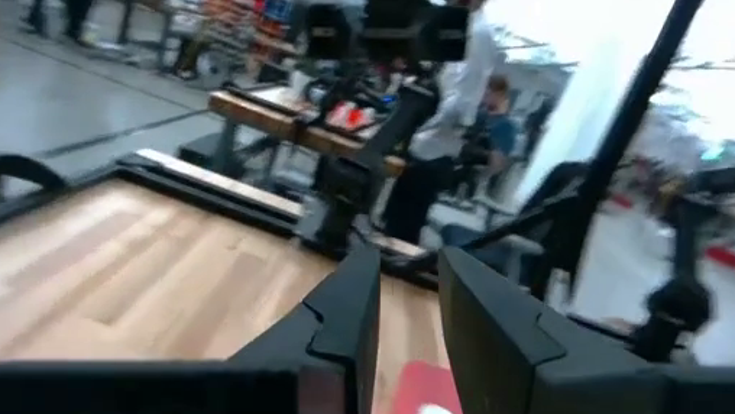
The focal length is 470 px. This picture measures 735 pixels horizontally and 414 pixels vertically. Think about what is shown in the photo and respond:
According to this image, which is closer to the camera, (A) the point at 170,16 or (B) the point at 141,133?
(B) the point at 141,133

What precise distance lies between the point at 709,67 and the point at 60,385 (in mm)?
5442

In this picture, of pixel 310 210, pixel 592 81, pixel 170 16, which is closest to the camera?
pixel 310 210

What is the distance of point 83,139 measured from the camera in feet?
10.383

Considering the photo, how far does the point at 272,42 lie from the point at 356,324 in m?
5.116

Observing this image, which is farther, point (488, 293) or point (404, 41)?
point (404, 41)

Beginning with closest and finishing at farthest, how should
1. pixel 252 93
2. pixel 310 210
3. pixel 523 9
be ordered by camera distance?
pixel 310 210
pixel 252 93
pixel 523 9

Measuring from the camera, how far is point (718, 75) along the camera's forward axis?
4.257m

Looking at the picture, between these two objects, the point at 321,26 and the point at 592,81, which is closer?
the point at 321,26

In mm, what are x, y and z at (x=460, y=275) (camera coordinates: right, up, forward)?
(18, -13, 90)

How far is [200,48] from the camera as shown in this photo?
194.01 inches

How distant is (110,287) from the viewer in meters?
0.505

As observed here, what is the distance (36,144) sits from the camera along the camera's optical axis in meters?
2.870

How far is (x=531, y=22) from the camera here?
14.934 ft

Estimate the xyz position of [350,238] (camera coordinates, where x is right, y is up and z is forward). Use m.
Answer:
(-0.028, -0.053, 0.809)

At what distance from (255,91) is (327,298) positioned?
2101 millimetres

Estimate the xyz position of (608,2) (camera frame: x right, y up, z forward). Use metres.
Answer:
(2.282, 1.939, 4.310)

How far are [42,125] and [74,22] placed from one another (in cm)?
226.9

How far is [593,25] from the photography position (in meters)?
4.404

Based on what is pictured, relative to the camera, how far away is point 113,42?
199.27 inches

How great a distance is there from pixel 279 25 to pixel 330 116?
3227 mm

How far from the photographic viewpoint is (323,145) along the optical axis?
1.767 meters

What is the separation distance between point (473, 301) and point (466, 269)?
11mm
